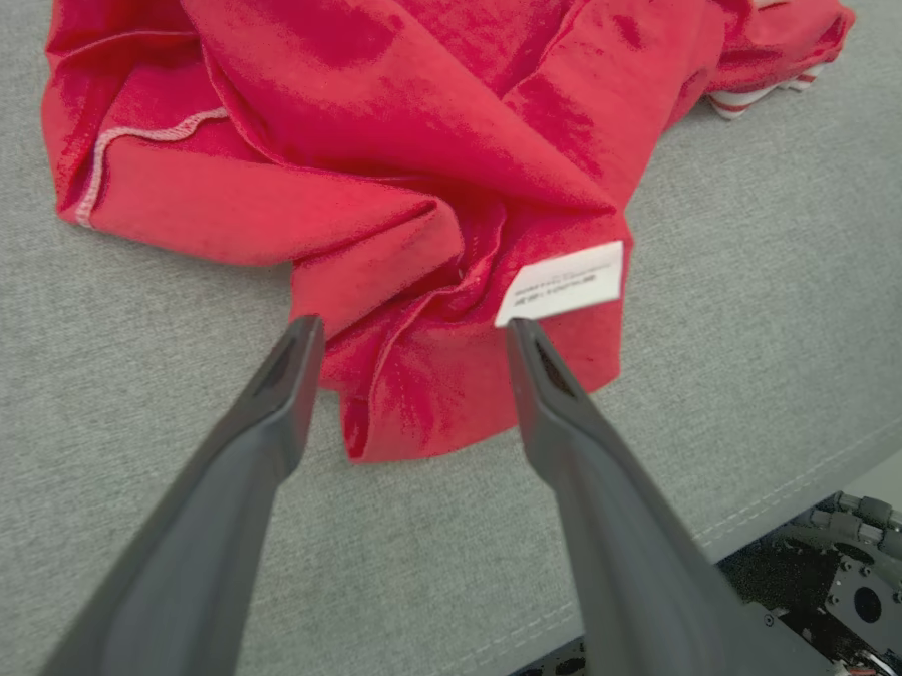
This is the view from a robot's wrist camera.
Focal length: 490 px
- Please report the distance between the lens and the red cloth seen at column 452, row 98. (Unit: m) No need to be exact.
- 0.13 m from the camera.
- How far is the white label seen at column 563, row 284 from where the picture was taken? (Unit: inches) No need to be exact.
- That's 5 in.
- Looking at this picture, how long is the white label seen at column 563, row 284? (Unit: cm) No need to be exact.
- About 3 cm, I think.
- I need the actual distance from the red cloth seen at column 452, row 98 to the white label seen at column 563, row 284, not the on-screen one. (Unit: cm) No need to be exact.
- It's about 6 cm.
